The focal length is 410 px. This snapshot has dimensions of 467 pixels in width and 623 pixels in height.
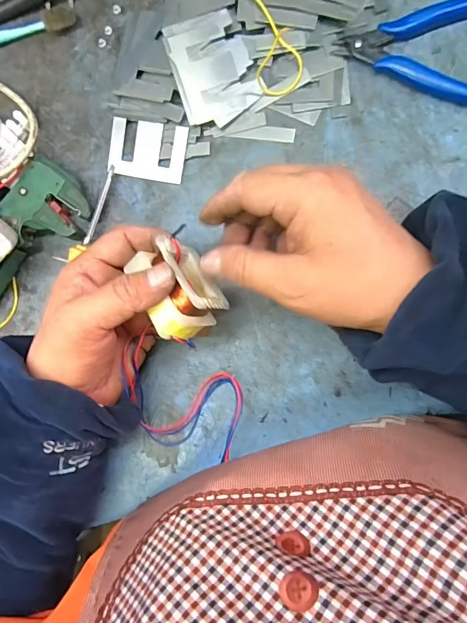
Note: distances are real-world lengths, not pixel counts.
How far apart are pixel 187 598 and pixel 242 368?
176 millimetres

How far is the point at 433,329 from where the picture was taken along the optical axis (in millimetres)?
203

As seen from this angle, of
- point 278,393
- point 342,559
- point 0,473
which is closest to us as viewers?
point 342,559

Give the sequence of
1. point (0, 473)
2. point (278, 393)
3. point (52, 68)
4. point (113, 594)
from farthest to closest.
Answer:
point (52, 68), point (278, 393), point (0, 473), point (113, 594)

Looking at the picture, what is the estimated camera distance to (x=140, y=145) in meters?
0.347

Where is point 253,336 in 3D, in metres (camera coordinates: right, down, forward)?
(0.016, 0.021, 0.330)

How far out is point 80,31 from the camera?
36.0 centimetres

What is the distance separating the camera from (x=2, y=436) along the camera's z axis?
0.795 feet

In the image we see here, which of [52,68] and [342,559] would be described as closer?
[342,559]

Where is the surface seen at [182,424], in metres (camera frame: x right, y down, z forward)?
(-0.043, 0.095, 0.335)

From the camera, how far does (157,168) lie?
34.5 centimetres

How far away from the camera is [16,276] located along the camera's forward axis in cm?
36.2

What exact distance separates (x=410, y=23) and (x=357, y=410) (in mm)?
293

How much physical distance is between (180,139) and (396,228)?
0.647 feet

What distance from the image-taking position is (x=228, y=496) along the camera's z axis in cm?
23.0

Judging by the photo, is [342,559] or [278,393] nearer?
[342,559]

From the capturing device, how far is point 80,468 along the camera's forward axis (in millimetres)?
275

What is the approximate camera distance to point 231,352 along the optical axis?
0.333m

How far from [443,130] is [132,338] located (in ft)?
0.921

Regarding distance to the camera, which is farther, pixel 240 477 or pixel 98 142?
pixel 98 142

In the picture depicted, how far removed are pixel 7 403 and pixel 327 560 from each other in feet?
0.673

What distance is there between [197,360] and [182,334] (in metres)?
0.076

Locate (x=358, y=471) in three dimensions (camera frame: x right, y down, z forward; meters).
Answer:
(0.068, 0.087, 0.218)
